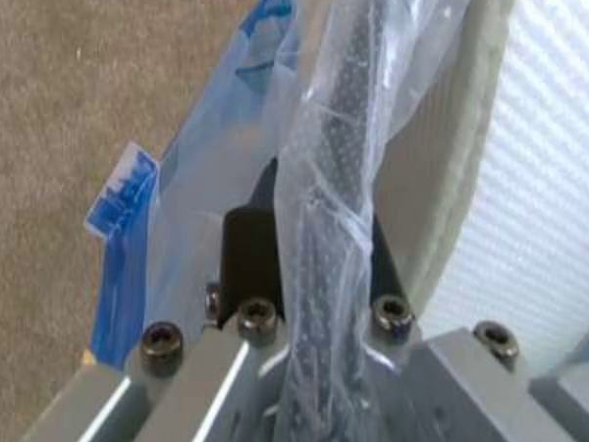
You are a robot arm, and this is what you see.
depth of pixel <174, 37>
a) 52.1cm b) 81.8cm

a)

depth of pixel <272, 337>
a) 17.4cm b) 5.6cm c) 9.9cm d) 30.6cm

c)

Report the depth difference of pixel <68, 44> with respect to pixel <215, 422>.
a) 192.7cm b) 418.0cm c) 40.9cm d) 88.8cm

c)

Guess how far pixel <77, 254> is from the lens.
a) 46.5cm b) 96.7cm

a)

Depth estimate for pixel <22, 187>, please.
a) 20.8cm b) 45.1cm c) 9.6cm d) 4.4cm

b)

If you stretched a string from pixel <174, 37> straight to pixel <29, 76>, how long would it be?
a) 8.5cm b) 15.5cm

b)

Range to pixel <29, 76>?
a) 29.8cm b) 73.6cm c) 115.8cm d) 46.8cm

d)

